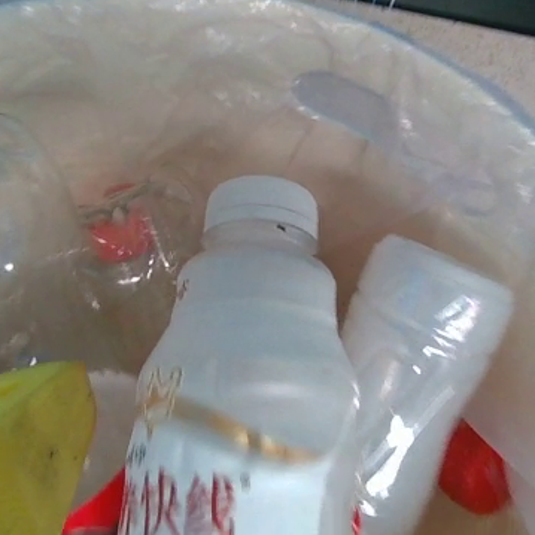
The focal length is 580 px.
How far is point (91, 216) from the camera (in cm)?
24.3
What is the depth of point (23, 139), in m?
0.186
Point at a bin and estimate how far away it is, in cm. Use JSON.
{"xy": [501, 124], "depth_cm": 18.7}
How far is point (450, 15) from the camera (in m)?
0.599
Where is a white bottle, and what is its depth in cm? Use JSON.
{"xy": [255, 347], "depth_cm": 15.9}
